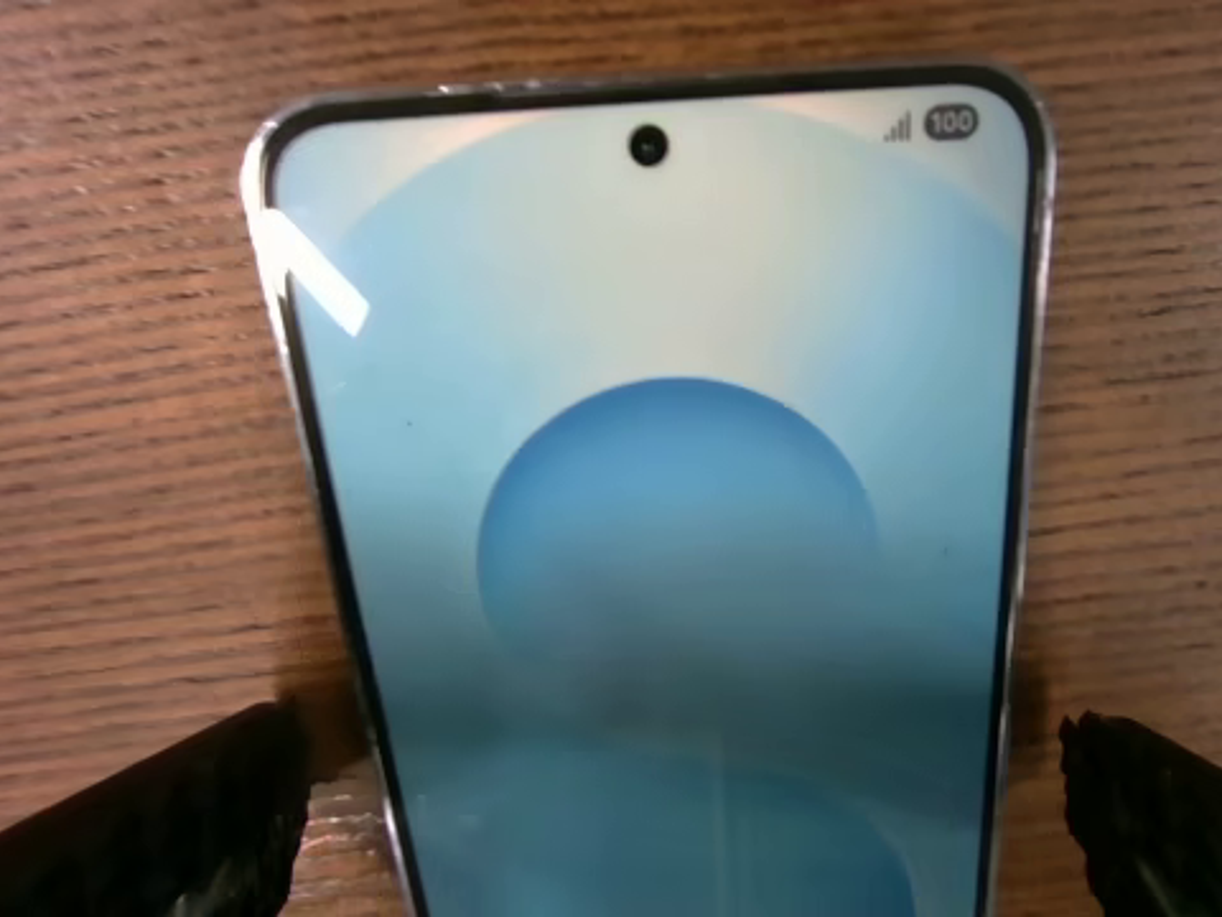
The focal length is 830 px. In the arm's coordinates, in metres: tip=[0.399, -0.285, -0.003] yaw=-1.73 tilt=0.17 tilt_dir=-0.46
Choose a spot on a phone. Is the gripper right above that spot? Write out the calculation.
Phone: at (655, 301)
Spot straight below the gripper: (696, 752)
Offset right in the image ≈ -0.004 m
Offset up in the image ≈ 0.052 m
Image right, in the arm's axes = (cos(yaw), sin(yaw)) = (cos(-1.73), sin(-1.73)) = (-0.159, -0.987)
Image up, in the arm's axes = (-sin(yaw), cos(yaw)) = (0.987, -0.159)
Move = offset right · image right + offset up · image up = -0.004 · (-0.159, -0.987) + 0.052 · (0.987, -0.159) = (0.052, -0.004) m
Target = tip + move = (0.399, -0.285) + (0.052, -0.004) = (0.451, -0.289) m
Distance to move = √(0.052² + (-0.004)²) = 0.052 m
Lined up (within 0.02 m)? 0.052 ≥ 0.02, so no
